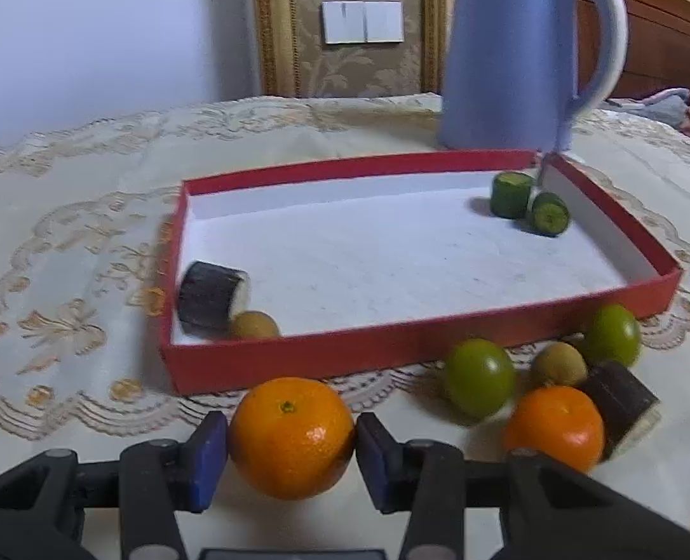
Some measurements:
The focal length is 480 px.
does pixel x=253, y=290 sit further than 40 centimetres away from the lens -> no
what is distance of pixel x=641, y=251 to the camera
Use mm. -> 294 millimetres
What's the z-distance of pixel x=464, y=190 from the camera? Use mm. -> 392 millimetres
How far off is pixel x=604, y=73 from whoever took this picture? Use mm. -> 376 millimetres
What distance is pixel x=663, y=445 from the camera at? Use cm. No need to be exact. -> 19 centimetres
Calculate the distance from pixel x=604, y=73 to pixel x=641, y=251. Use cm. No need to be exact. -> 20 centimetres
